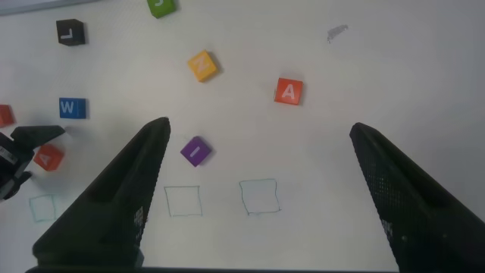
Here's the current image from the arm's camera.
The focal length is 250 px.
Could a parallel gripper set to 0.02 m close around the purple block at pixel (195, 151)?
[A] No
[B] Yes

A

